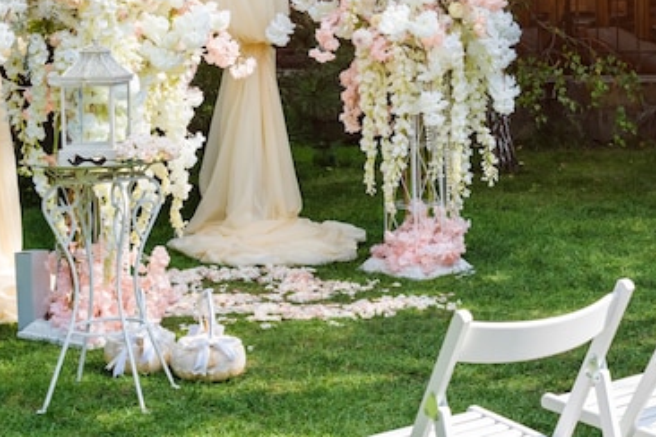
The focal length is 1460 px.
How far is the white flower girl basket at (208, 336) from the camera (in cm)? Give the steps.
Opposite edges: (208, 288), (208, 382)
True size ~ 36.9 cm
Apparent size = 382 - 288 = 94 px
Distance = focal length * true size / apparent size = 1460 * 36.9 / 94 = 573.1 cm
